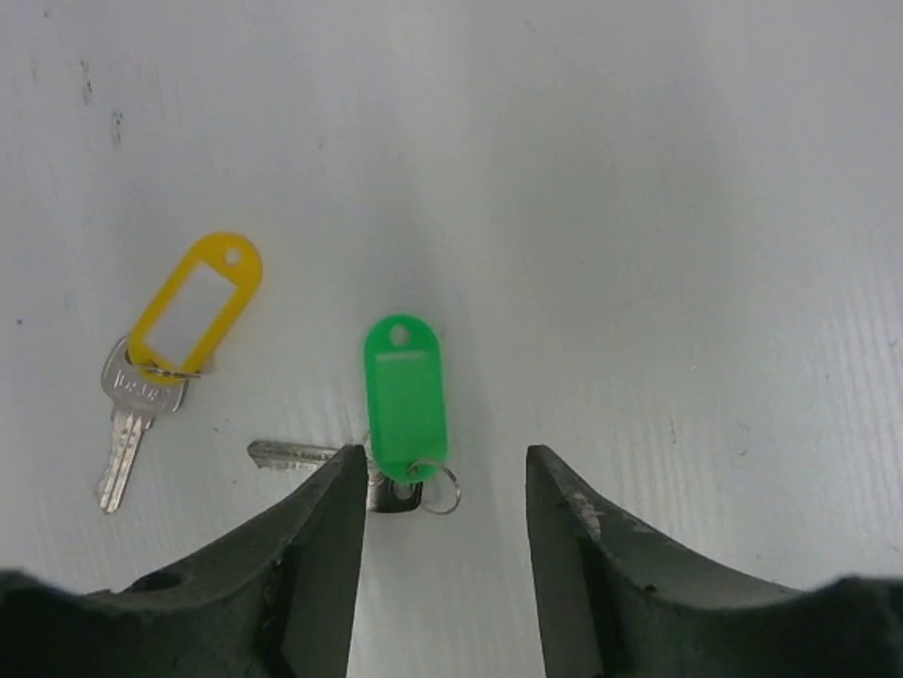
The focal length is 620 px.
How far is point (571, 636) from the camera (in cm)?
9.0
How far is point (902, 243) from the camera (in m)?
0.18
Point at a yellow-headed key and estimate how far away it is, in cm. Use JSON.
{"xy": [216, 278], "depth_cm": 18.0}
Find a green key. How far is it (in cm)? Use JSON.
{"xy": [406, 404], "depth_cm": 17.8}
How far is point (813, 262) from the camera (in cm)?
17.9
